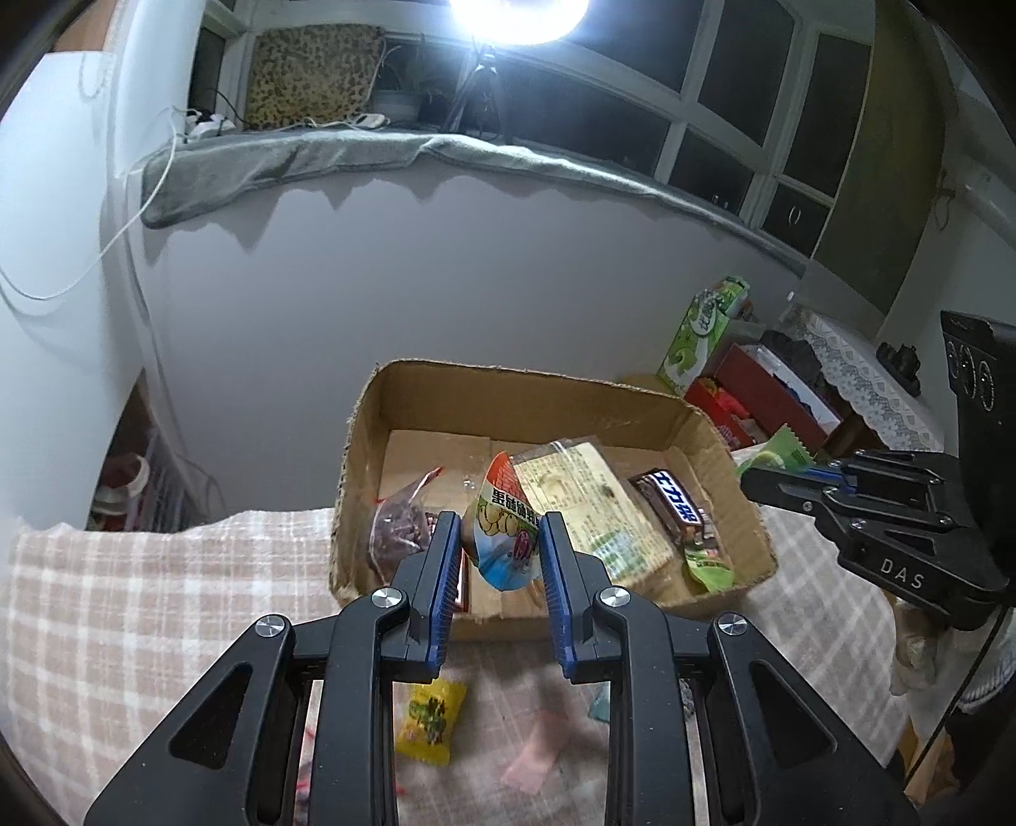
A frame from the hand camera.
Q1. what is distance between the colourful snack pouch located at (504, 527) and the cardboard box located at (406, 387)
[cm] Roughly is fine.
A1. 18 centimeters.

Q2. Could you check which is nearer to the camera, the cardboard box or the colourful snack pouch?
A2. The colourful snack pouch.

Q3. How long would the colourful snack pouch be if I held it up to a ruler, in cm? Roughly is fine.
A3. 4 centimeters.

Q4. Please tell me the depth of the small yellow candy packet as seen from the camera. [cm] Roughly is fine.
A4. 15 centimeters.

